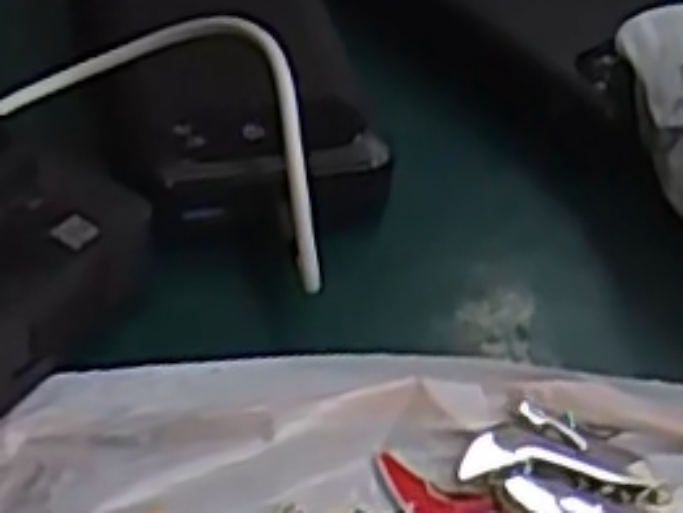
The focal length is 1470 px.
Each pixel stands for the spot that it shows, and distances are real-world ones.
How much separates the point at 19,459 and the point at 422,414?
95mm

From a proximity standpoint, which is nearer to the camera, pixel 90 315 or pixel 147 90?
pixel 90 315

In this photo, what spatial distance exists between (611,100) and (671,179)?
0.04 meters

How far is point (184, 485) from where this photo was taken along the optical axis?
1.059 ft

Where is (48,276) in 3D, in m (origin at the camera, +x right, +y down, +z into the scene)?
(-0.069, 0.005, 0.347)

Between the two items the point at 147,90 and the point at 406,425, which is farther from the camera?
the point at 147,90

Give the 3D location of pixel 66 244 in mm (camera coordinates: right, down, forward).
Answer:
(-66, -3, 355)

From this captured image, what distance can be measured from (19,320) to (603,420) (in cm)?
14.2

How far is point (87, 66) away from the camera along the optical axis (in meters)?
0.40

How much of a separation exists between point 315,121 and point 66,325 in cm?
9.4

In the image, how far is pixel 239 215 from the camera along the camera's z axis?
403 mm

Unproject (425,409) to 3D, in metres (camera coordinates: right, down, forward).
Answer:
(0.020, 0.037, 0.355)

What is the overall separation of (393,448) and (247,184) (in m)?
0.09

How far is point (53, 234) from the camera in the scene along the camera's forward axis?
1.161 ft

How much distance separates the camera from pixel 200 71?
15.38 inches

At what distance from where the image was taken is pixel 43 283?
1.132 feet

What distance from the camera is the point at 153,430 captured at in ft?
1.13

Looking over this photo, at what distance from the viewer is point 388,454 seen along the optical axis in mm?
350

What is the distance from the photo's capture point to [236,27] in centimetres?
37.6

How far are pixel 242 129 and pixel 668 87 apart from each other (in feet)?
0.39
